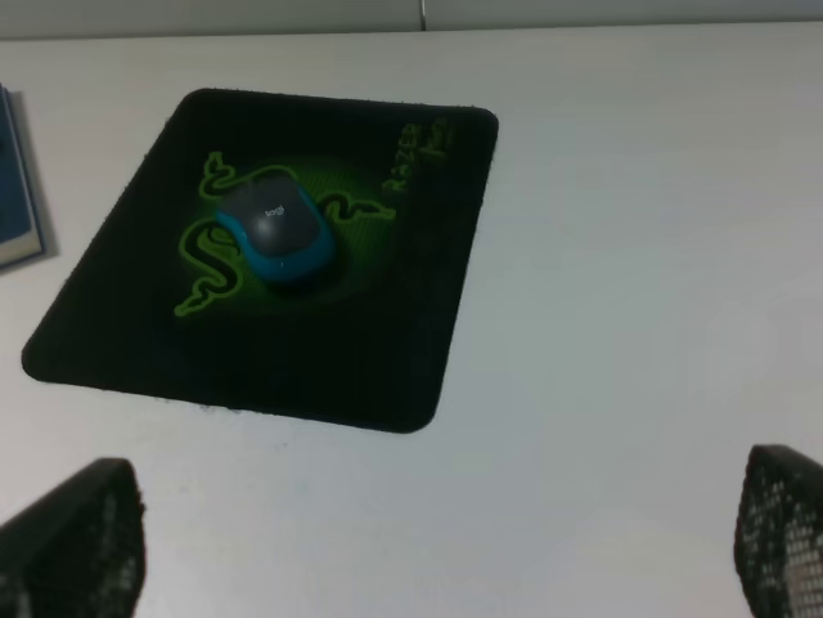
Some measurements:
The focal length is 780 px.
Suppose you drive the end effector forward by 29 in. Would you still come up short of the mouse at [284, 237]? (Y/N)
N

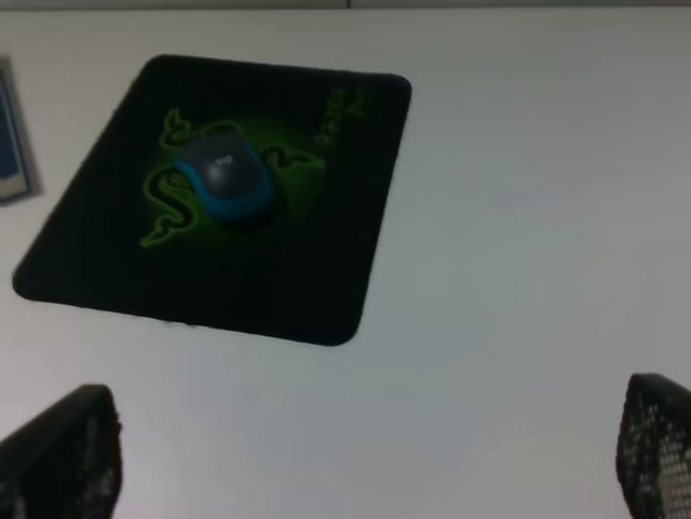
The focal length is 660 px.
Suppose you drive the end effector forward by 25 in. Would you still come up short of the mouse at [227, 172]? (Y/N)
N

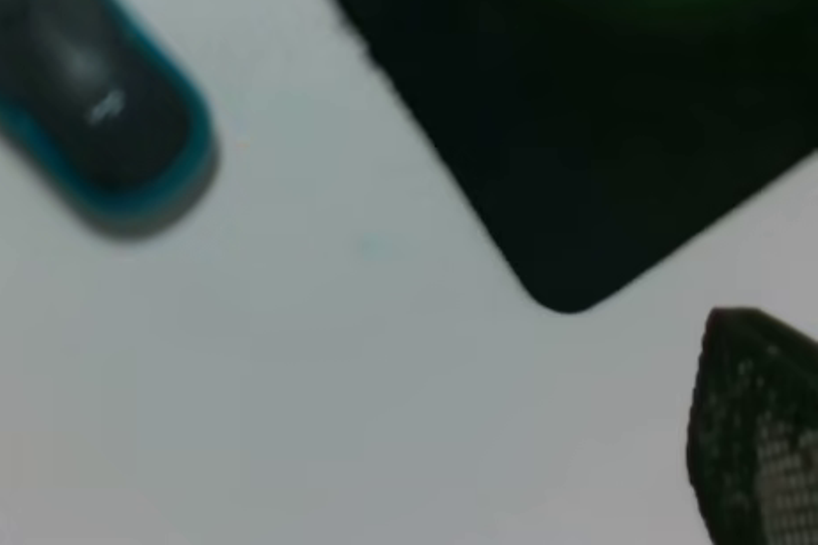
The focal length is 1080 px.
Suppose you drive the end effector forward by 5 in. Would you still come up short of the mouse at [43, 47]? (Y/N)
Y

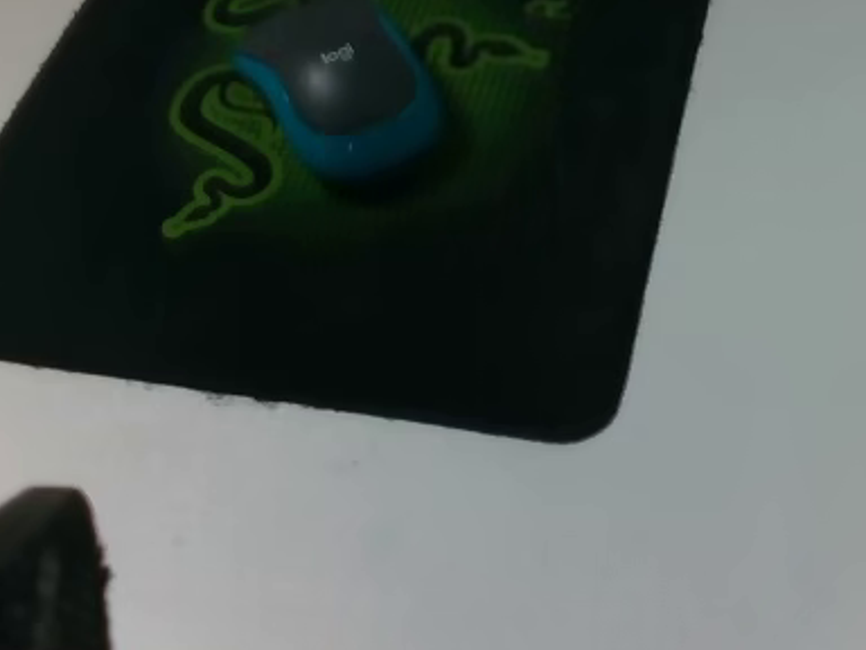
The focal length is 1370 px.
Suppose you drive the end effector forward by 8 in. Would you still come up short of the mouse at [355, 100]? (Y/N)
Y

